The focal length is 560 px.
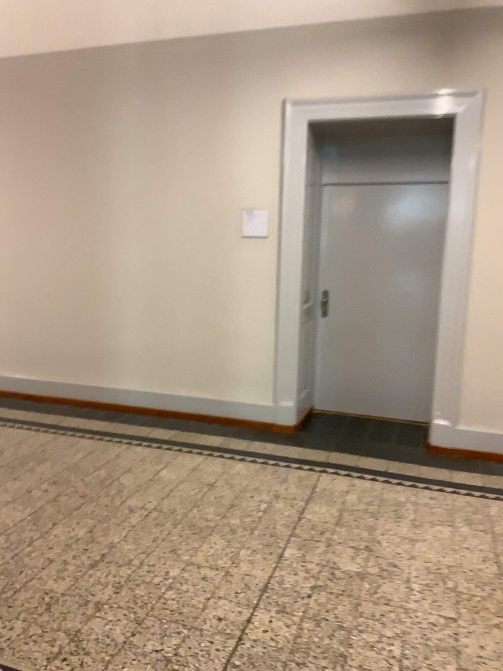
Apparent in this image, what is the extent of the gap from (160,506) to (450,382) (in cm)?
217

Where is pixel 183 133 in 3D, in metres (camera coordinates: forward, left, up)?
(4.41, 0.53, 1.53)

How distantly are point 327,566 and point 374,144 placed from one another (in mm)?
3263

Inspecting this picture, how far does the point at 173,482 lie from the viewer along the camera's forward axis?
136 inches

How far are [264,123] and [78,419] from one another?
2.71 m

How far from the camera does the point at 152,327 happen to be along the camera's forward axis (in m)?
4.75

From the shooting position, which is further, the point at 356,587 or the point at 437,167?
the point at 437,167

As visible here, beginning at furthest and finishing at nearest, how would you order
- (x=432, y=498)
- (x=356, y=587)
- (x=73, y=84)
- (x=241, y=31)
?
(x=73, y=84) > (x=241, y=31) > (x=432, y=498) > (x=356, y=587)

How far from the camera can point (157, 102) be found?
445 cm

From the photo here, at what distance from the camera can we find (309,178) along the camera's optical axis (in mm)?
4168

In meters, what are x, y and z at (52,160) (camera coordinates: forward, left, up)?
(4.81, 1.70, 1.44)

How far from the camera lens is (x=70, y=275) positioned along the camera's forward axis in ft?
16.2

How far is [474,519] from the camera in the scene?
3.06m

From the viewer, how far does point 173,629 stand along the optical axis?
7.20 feet

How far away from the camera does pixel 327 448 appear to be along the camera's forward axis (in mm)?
4051

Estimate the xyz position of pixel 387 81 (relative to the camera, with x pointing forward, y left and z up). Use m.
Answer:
(3.86, -0.94, 1.69)

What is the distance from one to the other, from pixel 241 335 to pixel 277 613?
8.15 feet

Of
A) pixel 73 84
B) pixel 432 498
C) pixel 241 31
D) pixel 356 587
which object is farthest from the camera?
pixel 73 84

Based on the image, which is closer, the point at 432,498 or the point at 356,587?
the point at 356,587

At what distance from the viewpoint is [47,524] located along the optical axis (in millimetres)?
2928

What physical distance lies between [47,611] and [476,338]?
3.05 metres

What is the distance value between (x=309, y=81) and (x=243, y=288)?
1.59m

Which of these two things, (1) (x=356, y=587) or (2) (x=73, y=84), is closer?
(1) (x=356, y=587)
